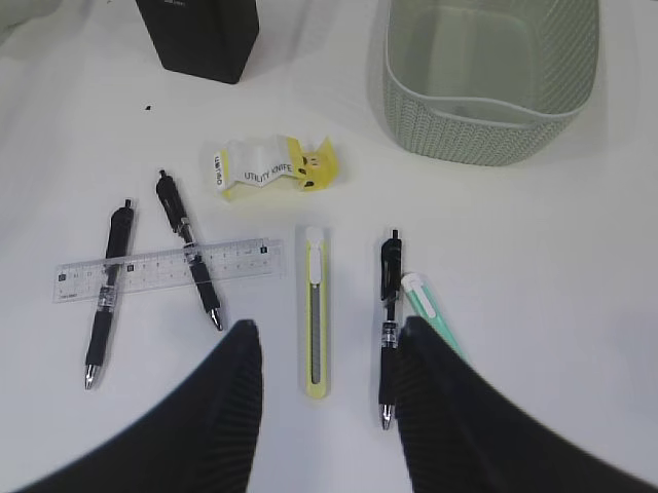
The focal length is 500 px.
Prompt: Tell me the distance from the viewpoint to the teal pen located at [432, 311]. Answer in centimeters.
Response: About 36.5cm from the camera.

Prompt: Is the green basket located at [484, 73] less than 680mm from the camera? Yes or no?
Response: Yes

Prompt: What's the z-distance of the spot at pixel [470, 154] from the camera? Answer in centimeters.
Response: Its depth is about 40.7cm.

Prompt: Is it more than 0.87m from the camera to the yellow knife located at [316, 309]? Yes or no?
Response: No

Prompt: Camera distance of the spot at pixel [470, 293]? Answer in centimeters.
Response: Close to 38.4cm.

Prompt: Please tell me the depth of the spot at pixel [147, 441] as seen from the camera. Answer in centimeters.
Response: That's 7.1cm.

